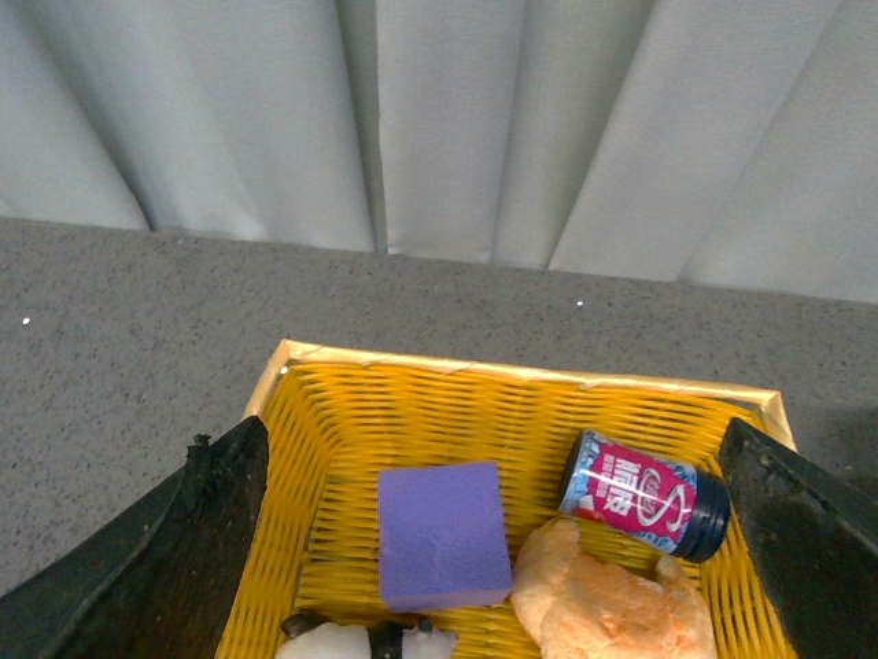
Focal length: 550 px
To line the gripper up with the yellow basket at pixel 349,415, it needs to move 0.063m left.
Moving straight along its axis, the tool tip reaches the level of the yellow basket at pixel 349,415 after 0.182m.
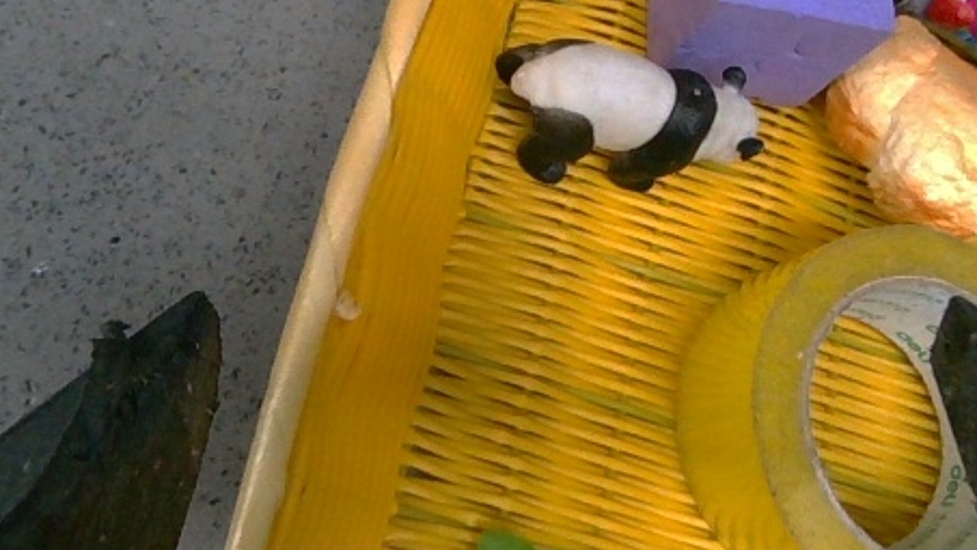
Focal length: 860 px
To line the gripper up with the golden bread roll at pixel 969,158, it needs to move 0.140m right.
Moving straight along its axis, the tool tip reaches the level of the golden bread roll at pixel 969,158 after 0.154m.
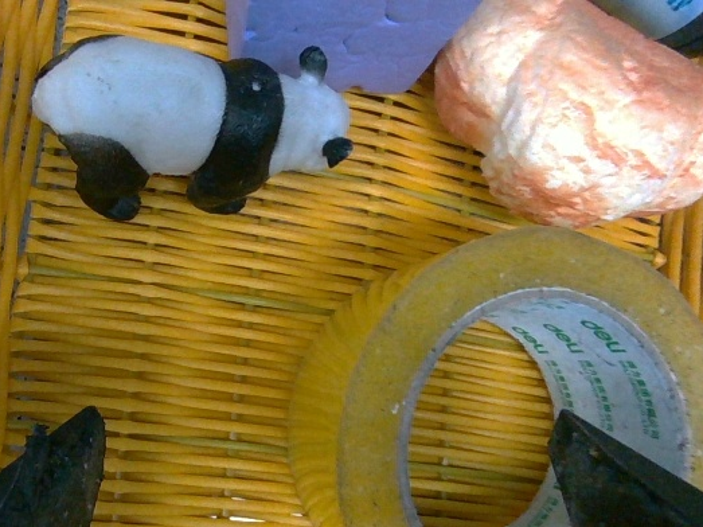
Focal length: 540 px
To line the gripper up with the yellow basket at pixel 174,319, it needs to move 0.040m left.
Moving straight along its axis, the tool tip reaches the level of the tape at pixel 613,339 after 0.042m.
